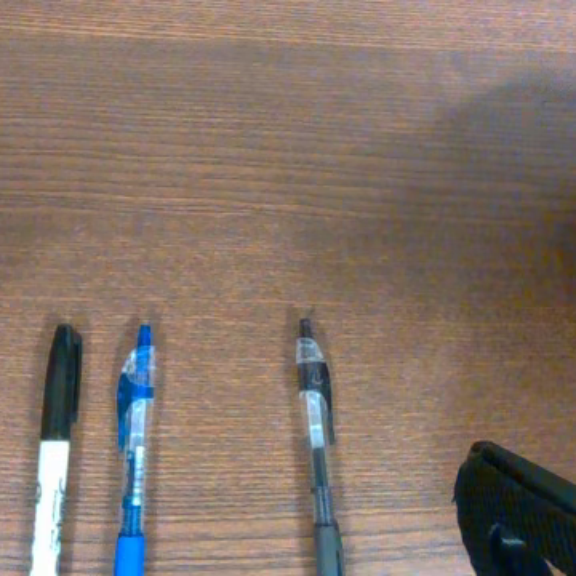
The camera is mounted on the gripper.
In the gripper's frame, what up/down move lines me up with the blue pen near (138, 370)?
Down 6.1cm.
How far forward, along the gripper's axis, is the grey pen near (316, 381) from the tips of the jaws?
11.8cm.
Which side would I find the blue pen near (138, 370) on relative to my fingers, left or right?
Left.
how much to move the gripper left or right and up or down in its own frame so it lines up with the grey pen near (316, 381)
Right 4.5cm / down 6.5cm.
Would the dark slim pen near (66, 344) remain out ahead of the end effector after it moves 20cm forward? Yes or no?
No.
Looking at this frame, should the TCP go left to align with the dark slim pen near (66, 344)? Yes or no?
Yes.
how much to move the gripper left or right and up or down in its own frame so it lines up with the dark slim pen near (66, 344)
Left 6.6cm / down 5.2cm.
